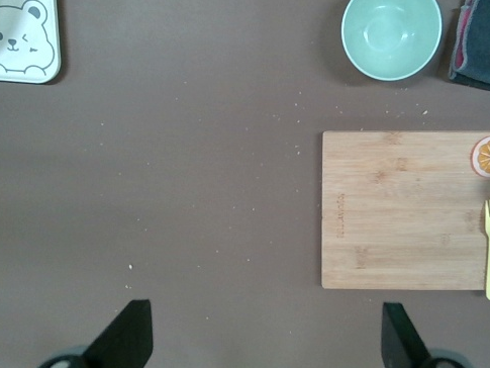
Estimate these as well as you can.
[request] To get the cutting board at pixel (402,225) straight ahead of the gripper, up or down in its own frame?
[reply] down
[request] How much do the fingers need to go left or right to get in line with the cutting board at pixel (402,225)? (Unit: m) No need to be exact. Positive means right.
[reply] +0.17
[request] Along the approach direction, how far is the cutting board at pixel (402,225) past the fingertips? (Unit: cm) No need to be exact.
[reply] 39
